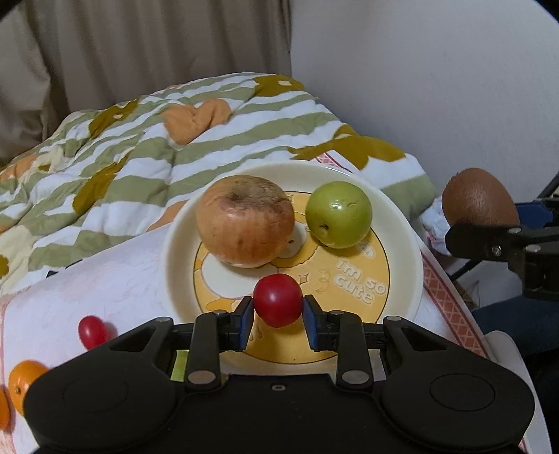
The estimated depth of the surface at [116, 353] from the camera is 6 centimeters.
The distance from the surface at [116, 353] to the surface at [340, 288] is 17 centimeters.
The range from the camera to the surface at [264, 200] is 18 centimeters.
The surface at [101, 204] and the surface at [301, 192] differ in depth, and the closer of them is the surface at [301, 192].
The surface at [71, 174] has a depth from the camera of 60 centimeters.
